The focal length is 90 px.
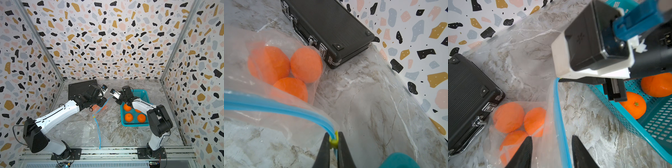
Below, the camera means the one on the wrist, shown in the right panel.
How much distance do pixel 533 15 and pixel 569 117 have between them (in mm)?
448

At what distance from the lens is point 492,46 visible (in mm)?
370

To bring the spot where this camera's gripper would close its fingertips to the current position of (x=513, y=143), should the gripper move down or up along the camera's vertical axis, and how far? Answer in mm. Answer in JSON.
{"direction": "down", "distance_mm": 76}

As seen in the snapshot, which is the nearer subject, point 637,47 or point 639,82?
point 637,47

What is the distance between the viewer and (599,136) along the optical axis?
28.2 centimetres

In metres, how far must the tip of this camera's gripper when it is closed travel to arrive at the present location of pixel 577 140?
0.026

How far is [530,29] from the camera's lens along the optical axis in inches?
15.91

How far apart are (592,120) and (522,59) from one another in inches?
12.46

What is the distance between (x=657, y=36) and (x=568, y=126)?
0.833 ft

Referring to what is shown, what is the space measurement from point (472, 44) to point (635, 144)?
0.660 m

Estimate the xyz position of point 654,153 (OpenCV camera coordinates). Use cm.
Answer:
(25.8, 17.8, 27.4)

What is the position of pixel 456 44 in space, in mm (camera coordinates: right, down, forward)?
(-390, -140, 328)

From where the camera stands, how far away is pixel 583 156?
0.217ft

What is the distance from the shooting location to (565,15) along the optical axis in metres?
0.436

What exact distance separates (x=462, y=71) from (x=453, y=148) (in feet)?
0.654

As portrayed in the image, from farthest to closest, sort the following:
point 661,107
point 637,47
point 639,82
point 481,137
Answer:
point 639,82 > point 661,107 > point 481,137 > point 637,47

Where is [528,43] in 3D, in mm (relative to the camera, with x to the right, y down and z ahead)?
(-132, -152, 379)

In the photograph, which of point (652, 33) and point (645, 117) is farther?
point (645, 117)

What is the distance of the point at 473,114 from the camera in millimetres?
225

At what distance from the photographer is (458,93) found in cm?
24.2

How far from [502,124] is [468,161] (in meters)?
0.160

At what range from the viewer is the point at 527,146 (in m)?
0.075

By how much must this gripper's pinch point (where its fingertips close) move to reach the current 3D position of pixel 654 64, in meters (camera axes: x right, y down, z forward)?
(0.109, -0.074, 0.018)

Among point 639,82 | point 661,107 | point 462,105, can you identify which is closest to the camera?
point 462,105

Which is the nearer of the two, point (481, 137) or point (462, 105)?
point (462, 105)

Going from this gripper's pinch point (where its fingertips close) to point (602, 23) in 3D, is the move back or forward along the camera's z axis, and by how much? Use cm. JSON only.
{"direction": "back", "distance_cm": 3.6}

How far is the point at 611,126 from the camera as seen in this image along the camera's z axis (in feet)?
0.957
